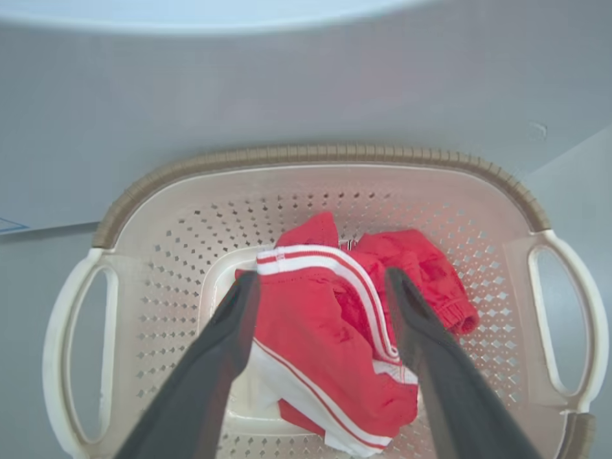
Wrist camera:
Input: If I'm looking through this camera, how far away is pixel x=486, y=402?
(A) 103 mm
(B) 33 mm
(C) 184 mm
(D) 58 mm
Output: D
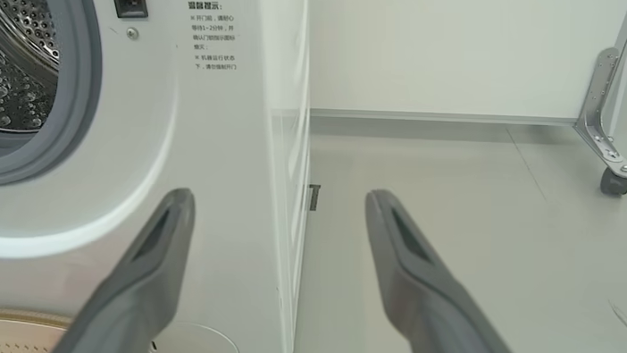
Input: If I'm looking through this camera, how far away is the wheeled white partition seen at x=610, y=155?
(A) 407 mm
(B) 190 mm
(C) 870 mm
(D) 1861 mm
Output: C
